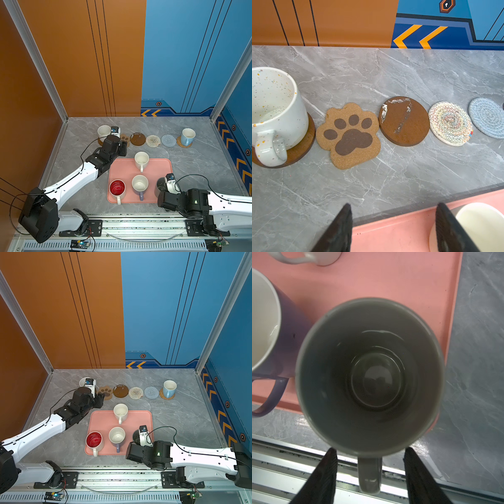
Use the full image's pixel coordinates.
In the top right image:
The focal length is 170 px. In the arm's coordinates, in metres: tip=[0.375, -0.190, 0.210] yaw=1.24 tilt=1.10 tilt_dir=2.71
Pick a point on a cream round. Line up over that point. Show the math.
Cream round: at (449, 124)
Spot straight below the gripper: (366, 234)
Error right in the image ≈ 0.165 m
Error up in the image ≈ 0.191 m
Image right, in the arm's axes = (cos(yaw), sin(yaw)) = (cos(1.24), sin(1.24)) = (0.325, 0.946)
Image up, in the arm's axes = (-sin(yaw), cos(yaw)) = (-0.946, 0.325)
Move = error right × image right + error up × image up = 0.165 × (0.325, 0.946) + 0.191 × (-0.946, 0.325) = (-0.127, 0.218) m
Goal = tip + move = (0.375, -0.190) + (-0.127, 0.218) = (0.248, 0.028) m
Length of the move = √((-0.127)² + 0.218²) = 0.252 m
Already lined up (within 0.02 m)? 0.252 ≥ 0.02, so no
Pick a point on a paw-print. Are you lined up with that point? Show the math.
Paw-print: at (349, 135)
Spot straight below the gripper: (366, 234)
Error right in the image ≈ -0.044 m
Error up in the image ≈ 0.144 m
Image right, in the arm's axes = (cos(yaw), sin(yaw)) = (cos(1.24), sin(1.24)) = (0.325, 0.946)
Image up, in the arm's axes = (-sin(yaw), cos(yaw)) = (-0.946, 0.325)
Move = error right × image right + error up × image up = -0.044 × (0.325, 0.946) + 0.144 × (-0.946, 0.325) = (-0.151, 0.005) m
Goal = tip + move = (0.375, -0.190) + (-0.151, 0.005) = (0.224, -0.185) m
Length of the move = √((-0.151)² + 0.005²) = 0.151 m
Lined up (within 0.02 m)? 0.151 ≥ 0.02, so no
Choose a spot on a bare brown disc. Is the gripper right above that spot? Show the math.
Bare brown disc: at (403, 120)
Spot straight below the gripper: (366, 234)
Error right in the image ≈ 0.058 m
Error up in the image ≈ 0.184 m
Image right, in the arm's axes = (cos(yaw), sin(yaw)) = (cos(1.24), sin(1.24)) = (0.325, 0.946)
Image up, in the arm's axes = (-sin(yaw), cos(yaw)) = (-0.946, 0.325)
Move = error right × image right + error up × image up = 0.058 × (0.325, 0.946) + 0.184 × (-0.946, 0.325) = (-0.155, 0.115) m
Goal = tip + move = (0.375, -0.190) + (-0.155, 0.115) = (0.220, -0.075) m
Length of the move = √((-0.155)² + 0.115²) = 0.193 m
Lined up (within 0.02 m)? 0.193 ≥ 0.02, so no
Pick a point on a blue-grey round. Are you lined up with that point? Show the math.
Blue-grey round: at (490, 117)
Spot straight below the gripper: (366, 234)
Error right in the image ≈ 0.275 m
Error up in the image ≈ 0.220 m
Image right, in the arm's axes = (cos(yaw), sin(yaw)) = (cos(1.24), sin(1.24)) = (0.325, 0.946)
Image up, in the arm's axes = (-sin(yaw), cos(yaw)) = (-0.946, 0.325)
Move = error right × image right + error up × image up = 0.275 × (0.325, 0.946) + 0.220 × (-0.946, 0.325) = (-0.119, 0.332) m
Goal = tip + move = (0.375, -0.190) + (-0.119, 0.332) = (0.256, 0.142) m
Length of the move = √((-0.119)² + 0.332²) = 0.353 m
Lined up (within 0.02 m)? 0.353 ≥ 0.02, so no
